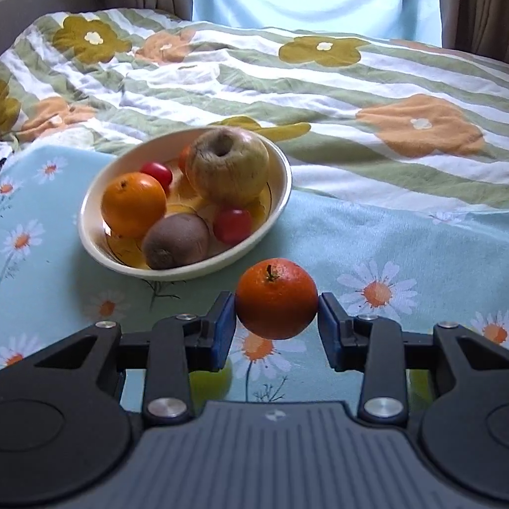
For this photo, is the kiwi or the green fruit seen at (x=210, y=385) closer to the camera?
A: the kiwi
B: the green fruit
B
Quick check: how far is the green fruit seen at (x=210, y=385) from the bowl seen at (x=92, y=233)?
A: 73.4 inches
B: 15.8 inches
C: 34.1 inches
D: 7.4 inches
D
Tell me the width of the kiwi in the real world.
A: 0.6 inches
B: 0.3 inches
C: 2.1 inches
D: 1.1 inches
C
